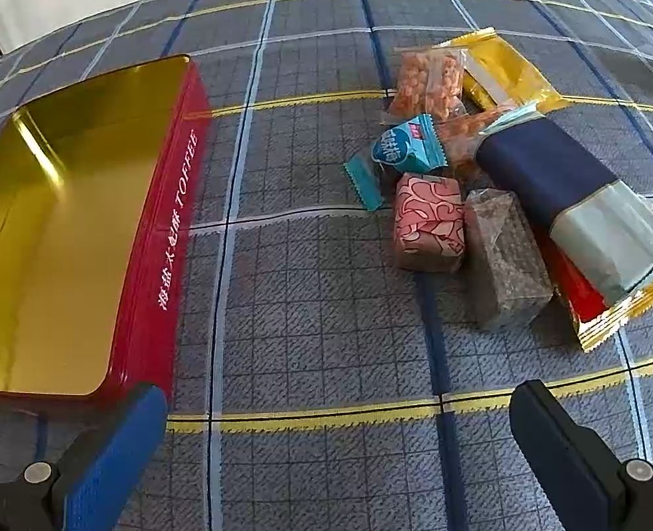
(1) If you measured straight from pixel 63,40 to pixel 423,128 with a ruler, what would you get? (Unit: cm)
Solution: approx 54.5 cm
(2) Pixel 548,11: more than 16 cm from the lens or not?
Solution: yes
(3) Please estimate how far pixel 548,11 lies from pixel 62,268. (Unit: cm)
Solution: 53.5 cm
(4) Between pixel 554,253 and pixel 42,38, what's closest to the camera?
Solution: Pixel 554,253 is closer.
